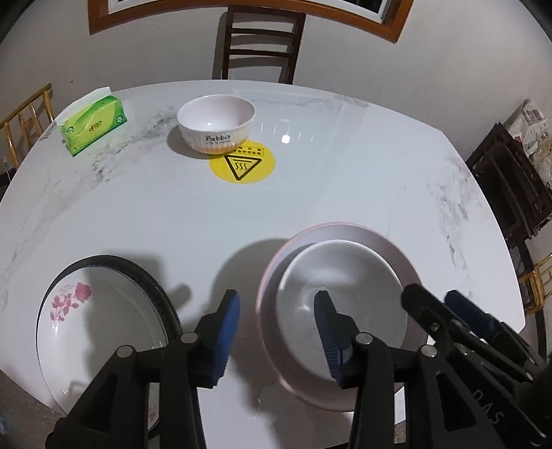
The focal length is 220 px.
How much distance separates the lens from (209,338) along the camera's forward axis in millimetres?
76

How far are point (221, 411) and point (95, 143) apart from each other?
1.556 ft

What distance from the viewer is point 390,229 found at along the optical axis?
0.30m

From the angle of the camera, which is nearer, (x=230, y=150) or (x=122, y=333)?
(x=122, y=333)

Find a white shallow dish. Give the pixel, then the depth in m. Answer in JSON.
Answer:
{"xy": [353, 275], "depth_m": 0.186}

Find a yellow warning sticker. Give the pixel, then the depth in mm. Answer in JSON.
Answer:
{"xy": [243, 162], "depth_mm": 318}

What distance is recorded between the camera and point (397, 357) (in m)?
0.06

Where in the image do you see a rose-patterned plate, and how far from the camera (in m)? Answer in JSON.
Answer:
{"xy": [98, 330], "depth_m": 0.158}

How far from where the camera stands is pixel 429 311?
3.81 inches

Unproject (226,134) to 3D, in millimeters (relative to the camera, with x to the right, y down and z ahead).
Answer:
(-63, -116, 266)

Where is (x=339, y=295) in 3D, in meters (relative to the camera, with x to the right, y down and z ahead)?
(0.058, 0.064, 0.189)

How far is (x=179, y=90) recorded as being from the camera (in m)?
0.43

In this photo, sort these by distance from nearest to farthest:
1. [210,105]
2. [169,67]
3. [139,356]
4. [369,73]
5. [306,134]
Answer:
[139,356] < [210,105] < [306,134] < [169,67] < [369,73]

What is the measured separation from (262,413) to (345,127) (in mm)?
498

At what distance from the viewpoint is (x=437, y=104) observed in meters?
1.06

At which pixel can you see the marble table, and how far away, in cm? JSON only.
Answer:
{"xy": [317, 188], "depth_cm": 31.5}

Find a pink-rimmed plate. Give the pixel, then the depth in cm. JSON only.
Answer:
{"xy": [398, 255], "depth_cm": 17.7}

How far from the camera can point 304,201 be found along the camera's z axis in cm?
29.7

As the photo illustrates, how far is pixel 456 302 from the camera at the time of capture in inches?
5.05

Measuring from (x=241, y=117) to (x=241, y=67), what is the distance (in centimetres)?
81.0

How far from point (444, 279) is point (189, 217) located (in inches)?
14.99

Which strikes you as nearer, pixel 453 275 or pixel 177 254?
pixel 177 254

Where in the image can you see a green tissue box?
[95, 124]
